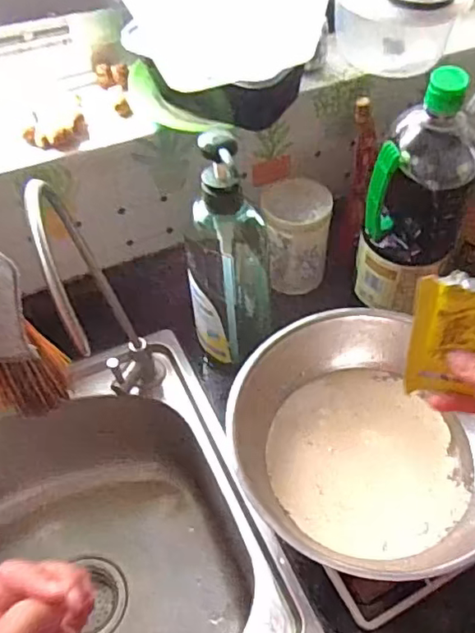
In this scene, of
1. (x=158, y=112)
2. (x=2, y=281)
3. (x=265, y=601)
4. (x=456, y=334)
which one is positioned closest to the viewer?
(x=456, y=334)

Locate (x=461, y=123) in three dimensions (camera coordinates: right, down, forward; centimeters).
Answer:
(21.6, -17.7, 54.8)

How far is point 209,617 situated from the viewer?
2.202 ft

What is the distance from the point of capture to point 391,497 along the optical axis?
511 millimetres

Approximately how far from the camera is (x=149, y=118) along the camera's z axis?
0.632 meters

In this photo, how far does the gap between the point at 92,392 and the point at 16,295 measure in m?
0.241

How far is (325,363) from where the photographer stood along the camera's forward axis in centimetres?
59.4

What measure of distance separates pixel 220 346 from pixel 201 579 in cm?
32.0

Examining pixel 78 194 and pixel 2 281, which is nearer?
pixel 2 281

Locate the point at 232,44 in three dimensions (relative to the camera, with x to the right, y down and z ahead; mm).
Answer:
(1, -234, 540)

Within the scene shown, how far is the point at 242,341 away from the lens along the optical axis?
68.4cm

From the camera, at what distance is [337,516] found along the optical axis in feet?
1.645

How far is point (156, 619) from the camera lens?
683 millimetres

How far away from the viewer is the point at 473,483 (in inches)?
20.28

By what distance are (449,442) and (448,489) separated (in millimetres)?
53

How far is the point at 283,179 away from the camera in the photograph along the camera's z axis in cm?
71.3

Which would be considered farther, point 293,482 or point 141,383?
point 141,383

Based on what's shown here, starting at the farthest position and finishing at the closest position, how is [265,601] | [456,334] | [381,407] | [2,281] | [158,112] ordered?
[158,112] → [381,407] → [265,601] → [2,281] → [456,334]

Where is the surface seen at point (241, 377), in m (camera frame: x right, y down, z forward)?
(0.007, 0.063, 0.536)

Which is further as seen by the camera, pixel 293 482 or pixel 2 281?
pixel 293 482

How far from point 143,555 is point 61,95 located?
557mm

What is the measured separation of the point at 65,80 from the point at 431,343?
49.6 cm

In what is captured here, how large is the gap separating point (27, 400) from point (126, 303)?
261 mm
